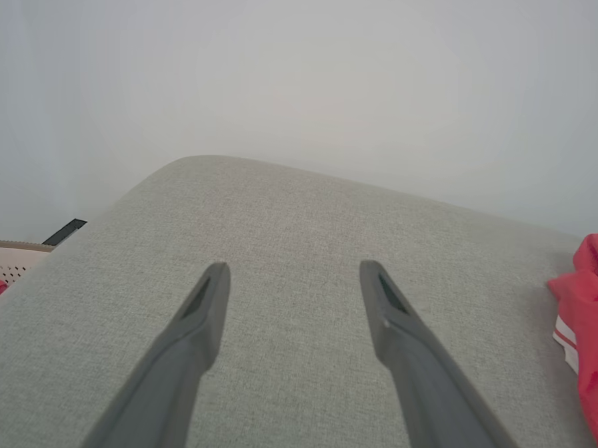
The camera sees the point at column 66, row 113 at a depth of 24.8 inches.
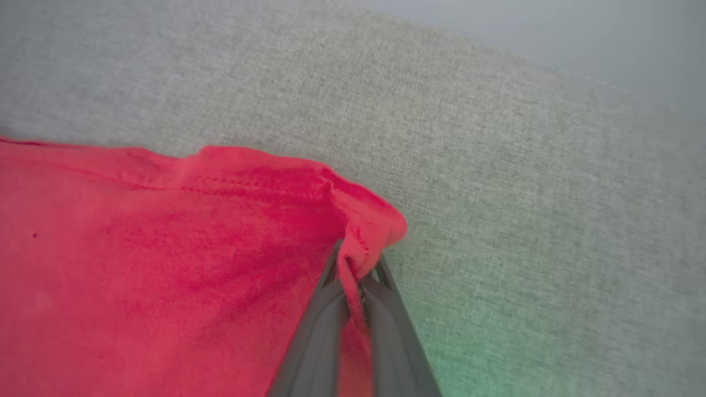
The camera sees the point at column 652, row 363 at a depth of 4.4 inches.
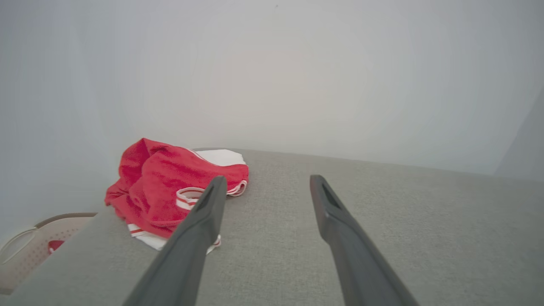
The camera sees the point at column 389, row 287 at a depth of 2.0 inches.
